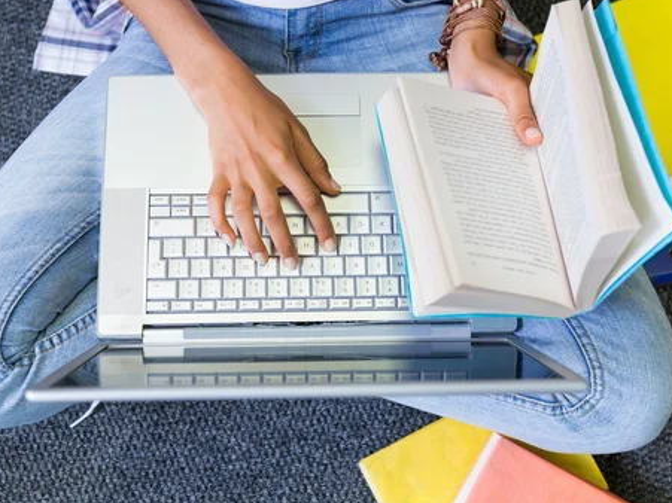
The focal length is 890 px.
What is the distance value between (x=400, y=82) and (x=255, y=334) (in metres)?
0.25

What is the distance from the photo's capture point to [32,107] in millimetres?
1294

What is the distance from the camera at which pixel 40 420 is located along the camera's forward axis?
109 centimetres

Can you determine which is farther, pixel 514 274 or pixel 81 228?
pixel 81 228

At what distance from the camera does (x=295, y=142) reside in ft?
2.72

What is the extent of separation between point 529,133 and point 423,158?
104mm

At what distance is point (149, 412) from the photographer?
3.89 feet

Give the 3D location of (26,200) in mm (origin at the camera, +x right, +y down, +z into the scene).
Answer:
(-308, -51, 876)

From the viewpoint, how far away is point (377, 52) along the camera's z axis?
970 millimetres

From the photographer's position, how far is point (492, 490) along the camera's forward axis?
1125 millimetres

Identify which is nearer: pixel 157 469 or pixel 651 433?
pixel 651 433

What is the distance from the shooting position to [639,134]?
0.63 m

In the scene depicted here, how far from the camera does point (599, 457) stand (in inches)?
46.4

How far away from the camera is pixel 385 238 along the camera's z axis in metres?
0.81

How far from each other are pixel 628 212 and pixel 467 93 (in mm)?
222

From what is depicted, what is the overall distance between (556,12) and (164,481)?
79 centimetres

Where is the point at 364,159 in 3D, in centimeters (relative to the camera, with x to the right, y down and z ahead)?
(3, -9, 83)

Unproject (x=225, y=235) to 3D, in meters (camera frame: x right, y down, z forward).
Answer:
(-0.10, -0.01, 0.80)

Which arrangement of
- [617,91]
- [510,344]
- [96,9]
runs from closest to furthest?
[617,91]
[510,344]
[96,9]

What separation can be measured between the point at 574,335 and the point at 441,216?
26 centimetres

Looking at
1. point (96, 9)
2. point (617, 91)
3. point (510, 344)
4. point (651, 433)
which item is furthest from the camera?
point (96, 9)

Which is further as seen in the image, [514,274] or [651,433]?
[651,433]

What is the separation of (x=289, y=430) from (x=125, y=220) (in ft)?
1.60
